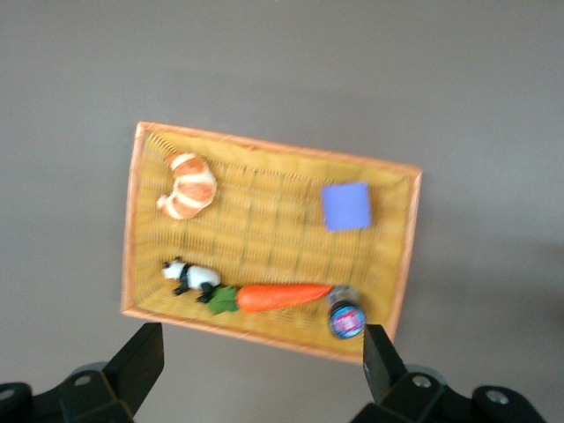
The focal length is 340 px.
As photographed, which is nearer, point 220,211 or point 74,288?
point 220,211

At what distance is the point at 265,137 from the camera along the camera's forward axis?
0.52 m

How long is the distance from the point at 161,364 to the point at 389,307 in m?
0.39

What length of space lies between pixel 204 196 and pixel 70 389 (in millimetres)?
402

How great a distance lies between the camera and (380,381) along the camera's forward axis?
0.406 feet

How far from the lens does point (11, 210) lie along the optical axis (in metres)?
0.56

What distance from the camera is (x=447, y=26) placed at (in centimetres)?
48.7

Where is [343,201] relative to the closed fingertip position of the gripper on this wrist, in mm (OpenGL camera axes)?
(88, 81, -289)

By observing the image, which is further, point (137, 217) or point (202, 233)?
point (202, 233)

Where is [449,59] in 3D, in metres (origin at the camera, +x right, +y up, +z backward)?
(0.240, 0.226, -0.492)

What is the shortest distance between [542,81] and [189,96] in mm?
517

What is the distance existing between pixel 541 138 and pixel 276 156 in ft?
1.27

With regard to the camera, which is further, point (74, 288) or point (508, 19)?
point (74, 288)

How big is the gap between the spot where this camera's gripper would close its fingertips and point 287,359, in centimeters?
43.4

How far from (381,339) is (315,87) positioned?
44.6cm

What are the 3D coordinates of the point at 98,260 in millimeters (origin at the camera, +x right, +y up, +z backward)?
(-310, -75, -564)

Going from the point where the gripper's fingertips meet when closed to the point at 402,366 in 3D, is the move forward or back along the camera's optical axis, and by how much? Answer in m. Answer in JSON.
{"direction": "back", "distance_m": 0.048}

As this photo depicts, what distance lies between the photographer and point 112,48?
0.52 m

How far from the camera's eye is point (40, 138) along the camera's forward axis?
0.55 m

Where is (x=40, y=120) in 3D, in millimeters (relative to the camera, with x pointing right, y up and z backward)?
(-394, 153, -544)

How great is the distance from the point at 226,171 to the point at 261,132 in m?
0.08

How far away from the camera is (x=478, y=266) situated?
1.711 ft

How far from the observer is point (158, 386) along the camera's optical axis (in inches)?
22.90

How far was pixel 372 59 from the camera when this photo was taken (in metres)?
0.50

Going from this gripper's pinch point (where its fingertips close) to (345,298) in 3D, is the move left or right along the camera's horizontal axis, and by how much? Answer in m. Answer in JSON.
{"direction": "right", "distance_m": 0.096}
